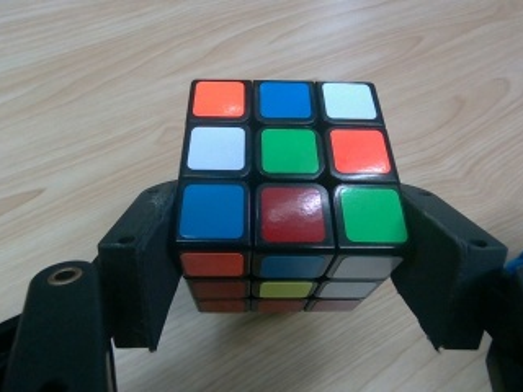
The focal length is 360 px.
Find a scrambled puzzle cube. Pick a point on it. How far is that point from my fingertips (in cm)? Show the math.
Where the fingertips would meet: at (281, 219), depth ≈ 11.4 cm
Scrambled puzzle cube: at (291, 232), depth ≈ 8.3 cm
Ahead = object depth - fingertip depth = 8.3 - 11.4 = -3.1 cm
Right of the fingertips ≈ 0.0 cm
Down from the fingertips ≈ 0.1 cm
Total distance = √(ahead² + right² + down²) = √((-3.1)² + 0.0² + 0.1²) = 3.1 cm
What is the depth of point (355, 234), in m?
0.08
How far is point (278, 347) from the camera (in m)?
0.15
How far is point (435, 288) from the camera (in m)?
0.08
